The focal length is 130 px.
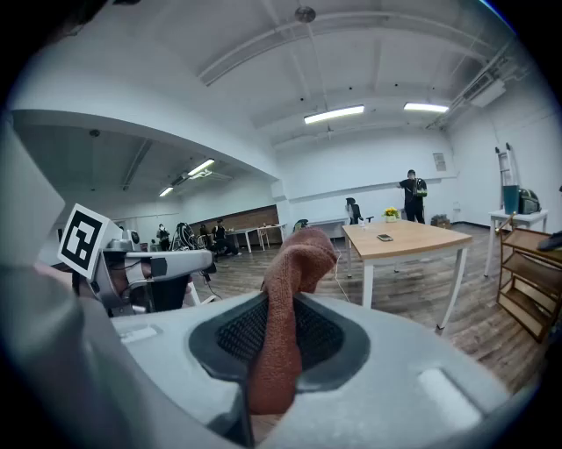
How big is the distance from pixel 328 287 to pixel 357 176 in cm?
305.7

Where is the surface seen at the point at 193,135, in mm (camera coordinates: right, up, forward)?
(-1104, 1130, 1269)

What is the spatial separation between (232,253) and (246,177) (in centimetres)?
265.1

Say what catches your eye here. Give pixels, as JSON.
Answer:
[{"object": "reddish-brown terry cloth", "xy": [295, 264]}]

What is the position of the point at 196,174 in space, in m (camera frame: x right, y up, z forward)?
(-2.699, 1.637, 3.560)

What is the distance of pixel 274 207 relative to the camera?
426.3 centimetres

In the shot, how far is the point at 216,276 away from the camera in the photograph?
248.5 cm

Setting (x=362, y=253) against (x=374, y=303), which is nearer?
(x=362, y=253)

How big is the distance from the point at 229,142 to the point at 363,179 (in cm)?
332.3

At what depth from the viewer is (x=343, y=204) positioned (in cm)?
353.4

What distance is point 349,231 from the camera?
1.290 meters

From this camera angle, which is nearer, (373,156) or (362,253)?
(362,253)

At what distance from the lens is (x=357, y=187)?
326.4 centimetres

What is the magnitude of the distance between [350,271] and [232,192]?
14.798ft

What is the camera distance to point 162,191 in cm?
420.2

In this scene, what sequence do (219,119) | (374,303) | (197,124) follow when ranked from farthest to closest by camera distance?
(219,119) → (197,124) → (374,303)

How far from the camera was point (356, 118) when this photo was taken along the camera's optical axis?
8.395 feet

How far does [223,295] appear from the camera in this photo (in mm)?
1755
